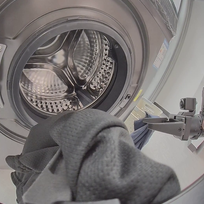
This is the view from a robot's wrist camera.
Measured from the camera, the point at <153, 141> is 113.4 centimeters away.
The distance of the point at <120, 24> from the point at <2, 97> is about 29.0 centimeters.
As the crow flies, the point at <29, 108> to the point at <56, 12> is 24.7 centimeters.
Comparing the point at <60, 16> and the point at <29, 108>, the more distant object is the point at <29, 108>.
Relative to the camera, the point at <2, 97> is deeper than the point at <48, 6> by 4.1 centimeters.
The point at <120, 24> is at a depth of 18.2 centimeters.
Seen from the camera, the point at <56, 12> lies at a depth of 10.6 centimeters.
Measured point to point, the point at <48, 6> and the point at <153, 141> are 137.9 centimeters apart.
